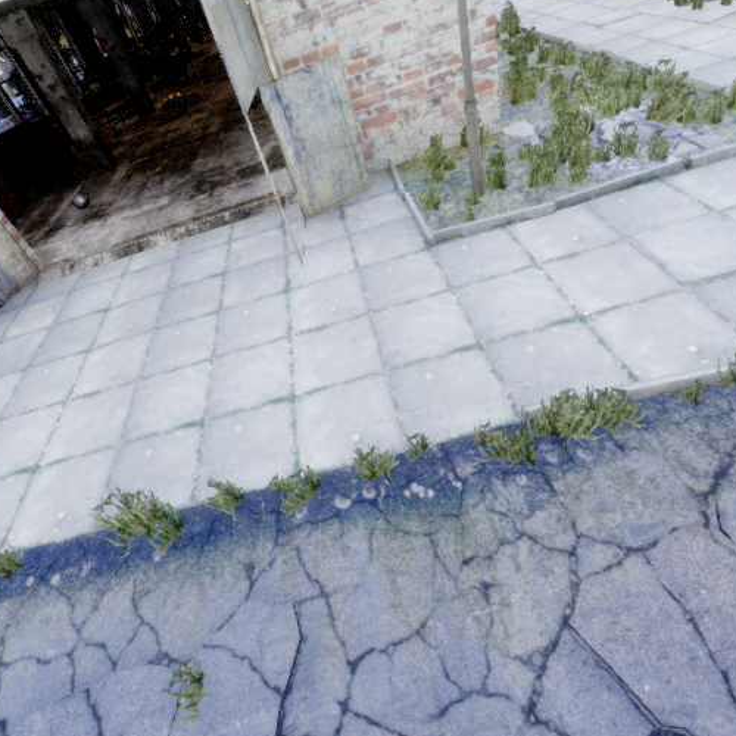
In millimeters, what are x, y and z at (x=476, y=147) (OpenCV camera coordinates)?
(1457, -3027, 6358)

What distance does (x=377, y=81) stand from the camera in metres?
7.39

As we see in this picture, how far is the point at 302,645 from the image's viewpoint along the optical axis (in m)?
3.31

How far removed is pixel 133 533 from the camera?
4.15 m

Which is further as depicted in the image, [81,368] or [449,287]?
[81,368]

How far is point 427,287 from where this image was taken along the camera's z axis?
568 centimetres

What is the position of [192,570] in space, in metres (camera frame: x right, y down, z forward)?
(-1.44, 1.62, 3.84)

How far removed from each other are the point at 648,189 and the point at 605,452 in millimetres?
4042

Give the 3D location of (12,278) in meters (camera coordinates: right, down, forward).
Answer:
(-6.55, -1.65, 8.07)

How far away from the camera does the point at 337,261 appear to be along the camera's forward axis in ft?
21.5

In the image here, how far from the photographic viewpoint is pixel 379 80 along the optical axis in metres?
7.38

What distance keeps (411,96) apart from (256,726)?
27.2ft

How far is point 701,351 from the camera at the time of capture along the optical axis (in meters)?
4.23

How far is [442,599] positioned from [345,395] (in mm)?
2070

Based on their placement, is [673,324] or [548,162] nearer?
[673,324]

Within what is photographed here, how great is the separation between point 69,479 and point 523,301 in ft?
16.9

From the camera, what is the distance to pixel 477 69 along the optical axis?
7.54 m

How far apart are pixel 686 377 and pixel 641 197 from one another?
3100 mm

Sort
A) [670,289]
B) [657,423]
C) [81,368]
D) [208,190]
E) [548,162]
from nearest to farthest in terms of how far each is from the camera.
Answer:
[657,423]
[670,289]
[81,368]
[548,162]
[208,190]

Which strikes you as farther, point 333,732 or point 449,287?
point 449,287

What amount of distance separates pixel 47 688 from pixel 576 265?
610 cm

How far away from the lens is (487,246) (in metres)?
5.98

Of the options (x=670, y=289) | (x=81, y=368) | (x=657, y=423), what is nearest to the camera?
(x=657, y=423)
